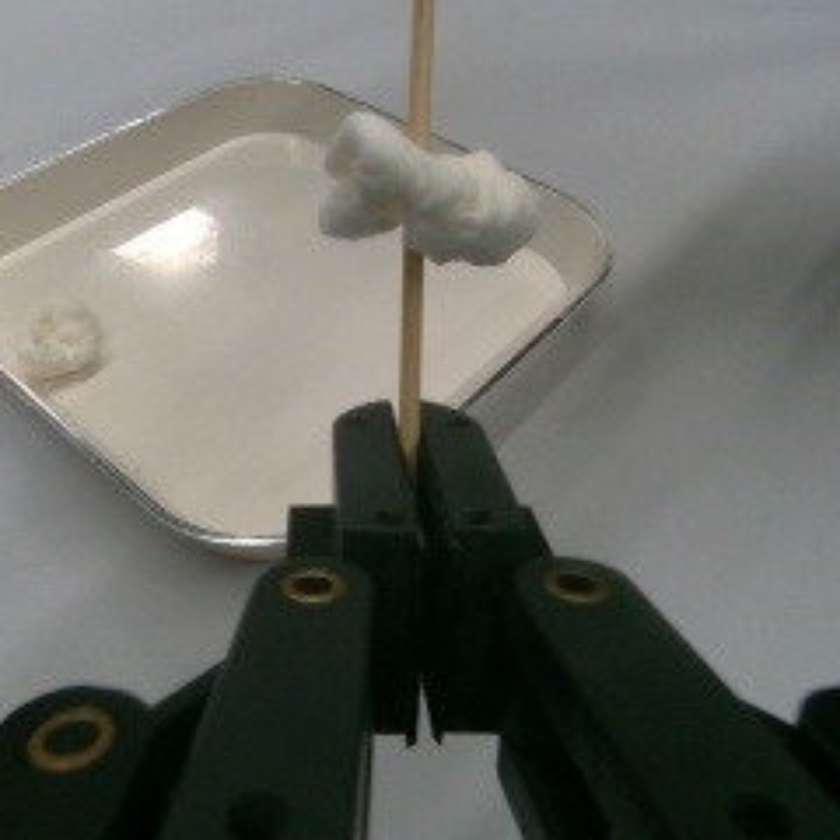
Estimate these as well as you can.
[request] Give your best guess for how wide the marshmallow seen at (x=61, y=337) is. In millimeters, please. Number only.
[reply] 18
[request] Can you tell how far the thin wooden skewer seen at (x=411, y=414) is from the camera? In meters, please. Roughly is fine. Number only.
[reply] 0.10
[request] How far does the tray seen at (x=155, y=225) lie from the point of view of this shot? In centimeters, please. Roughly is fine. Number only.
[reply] 24
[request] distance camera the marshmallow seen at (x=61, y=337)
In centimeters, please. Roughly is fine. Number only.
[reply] 19
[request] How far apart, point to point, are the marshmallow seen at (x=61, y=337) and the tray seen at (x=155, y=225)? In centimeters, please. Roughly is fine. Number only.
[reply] 6
